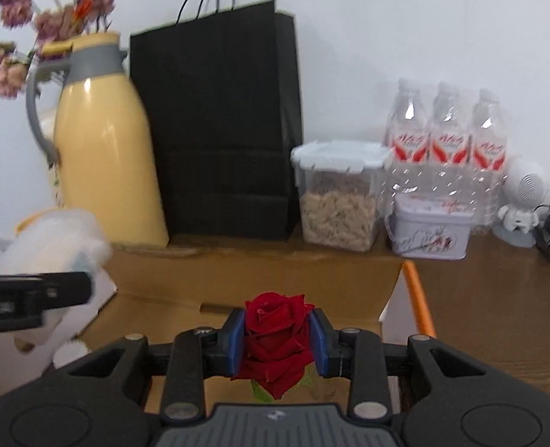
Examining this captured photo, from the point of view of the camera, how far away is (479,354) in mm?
226

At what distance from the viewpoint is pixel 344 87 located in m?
0.456

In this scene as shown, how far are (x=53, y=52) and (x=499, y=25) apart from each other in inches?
24.63

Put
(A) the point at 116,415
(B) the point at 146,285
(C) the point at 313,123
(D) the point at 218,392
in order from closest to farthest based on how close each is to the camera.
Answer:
1. (A) the point at 116,415
2. (D) the point at 218,392
3. (B) the point at 146,285
4. (C) the point at 313,123

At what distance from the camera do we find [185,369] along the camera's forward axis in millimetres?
71

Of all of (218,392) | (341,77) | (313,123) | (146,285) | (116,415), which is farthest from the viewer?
(313,123)

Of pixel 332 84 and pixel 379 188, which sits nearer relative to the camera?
pixel 379 188

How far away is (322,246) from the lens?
428 mm

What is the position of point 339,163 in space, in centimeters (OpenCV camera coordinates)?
(7.5, -7.0, 36.4)

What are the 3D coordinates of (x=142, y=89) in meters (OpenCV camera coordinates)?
(-0.203, -0.209, 0.438)

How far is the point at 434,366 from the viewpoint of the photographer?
0.069 metres

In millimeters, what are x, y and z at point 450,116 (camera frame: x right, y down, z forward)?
(255, -160, 402)

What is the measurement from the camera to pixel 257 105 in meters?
0.390

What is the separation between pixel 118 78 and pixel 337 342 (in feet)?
1.282

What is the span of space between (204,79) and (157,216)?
199 millimetres

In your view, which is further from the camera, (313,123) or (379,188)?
(313,123)

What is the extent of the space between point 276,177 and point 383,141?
7.38 inches

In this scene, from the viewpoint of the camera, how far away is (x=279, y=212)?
437 millimetres

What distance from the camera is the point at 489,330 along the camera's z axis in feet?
0.817

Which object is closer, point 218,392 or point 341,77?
point 218,392

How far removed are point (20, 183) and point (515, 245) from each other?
4.026 ft

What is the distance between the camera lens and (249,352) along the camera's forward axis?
126 mm

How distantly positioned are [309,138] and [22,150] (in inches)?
32.35
